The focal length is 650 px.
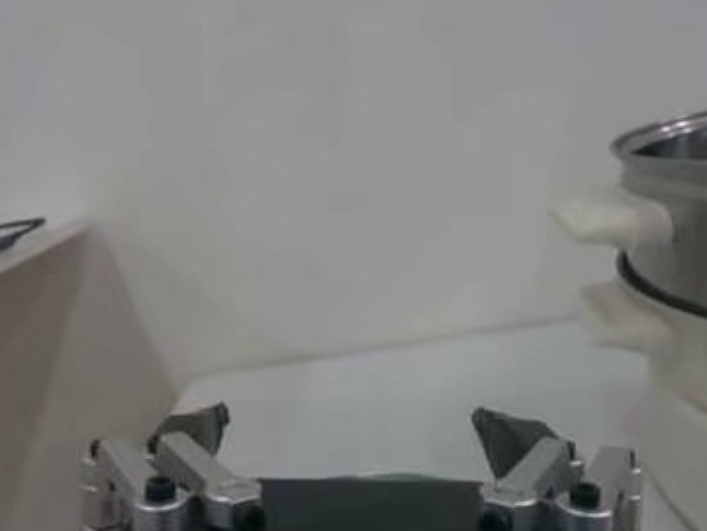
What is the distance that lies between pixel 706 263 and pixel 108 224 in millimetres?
603

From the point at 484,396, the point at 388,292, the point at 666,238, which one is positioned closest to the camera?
the point at 666,238

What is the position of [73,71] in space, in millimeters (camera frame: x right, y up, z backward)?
(-301, 208, -676)

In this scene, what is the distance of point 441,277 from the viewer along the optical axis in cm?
70.7

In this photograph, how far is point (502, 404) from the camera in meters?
0.565

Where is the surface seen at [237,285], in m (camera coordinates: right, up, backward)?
(-0.131, -0.022, -0.725)

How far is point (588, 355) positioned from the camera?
623 millimetres

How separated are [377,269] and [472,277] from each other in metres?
0.104

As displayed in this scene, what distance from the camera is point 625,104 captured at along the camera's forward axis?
25.57 inches

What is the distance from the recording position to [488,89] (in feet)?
2.148

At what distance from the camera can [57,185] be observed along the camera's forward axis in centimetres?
70.9

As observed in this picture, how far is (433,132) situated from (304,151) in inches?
5.38

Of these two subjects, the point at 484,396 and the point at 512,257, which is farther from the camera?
the point at 512,257

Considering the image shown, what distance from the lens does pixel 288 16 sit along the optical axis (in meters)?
0.649

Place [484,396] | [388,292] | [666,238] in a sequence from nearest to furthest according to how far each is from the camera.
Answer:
[666,238]
[484,396]
[388,292]

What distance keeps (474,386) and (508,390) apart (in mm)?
32

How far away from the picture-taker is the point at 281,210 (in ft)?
2.297

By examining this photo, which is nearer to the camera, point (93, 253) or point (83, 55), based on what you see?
point (83, 55)

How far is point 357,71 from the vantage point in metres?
0.658

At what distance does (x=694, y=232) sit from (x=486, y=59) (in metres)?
0.385

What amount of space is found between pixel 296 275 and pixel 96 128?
27.1 cm

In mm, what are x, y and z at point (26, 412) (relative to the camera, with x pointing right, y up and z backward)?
(-408, -183, -785)

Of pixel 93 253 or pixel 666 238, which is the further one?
pixel 93 253
